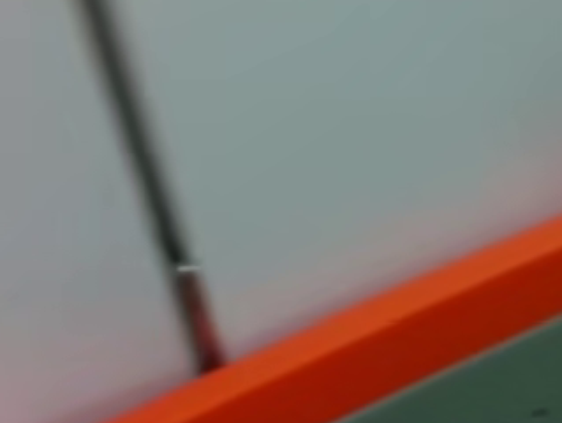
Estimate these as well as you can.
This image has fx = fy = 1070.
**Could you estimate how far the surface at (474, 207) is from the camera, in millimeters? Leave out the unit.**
236

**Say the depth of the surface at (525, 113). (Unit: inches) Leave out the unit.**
9

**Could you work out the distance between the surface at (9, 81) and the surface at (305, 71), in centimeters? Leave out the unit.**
5

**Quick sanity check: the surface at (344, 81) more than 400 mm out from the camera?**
Nope

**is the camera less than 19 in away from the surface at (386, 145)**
Yep

